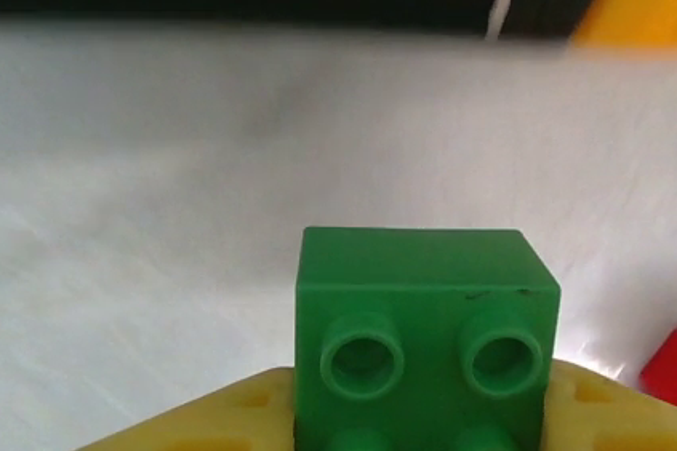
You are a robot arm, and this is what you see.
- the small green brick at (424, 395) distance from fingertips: 1.7 cm
